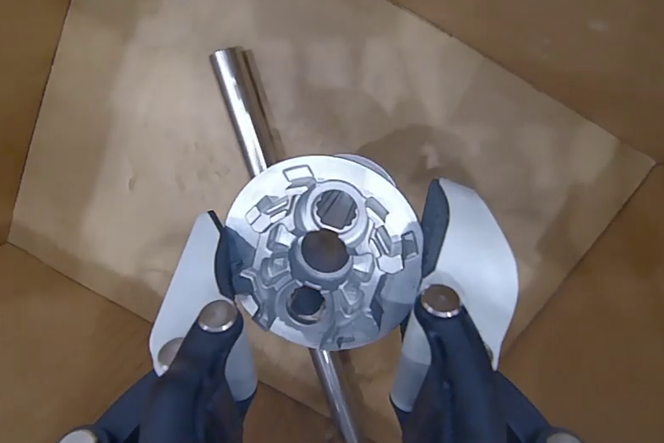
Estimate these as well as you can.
Q1. How far should the silver round metal disc at (320, 267) move left/right, up/down and forward/back, in the camera's frame, to reach where the slim shiny metal rod at (244, 112) is? A rough figure will do.
A1. 2 inches to the left, 2 inches up, 3 inches forward

Q2. Is the width of the silver round metal disc under 3 inches?
A2. yes

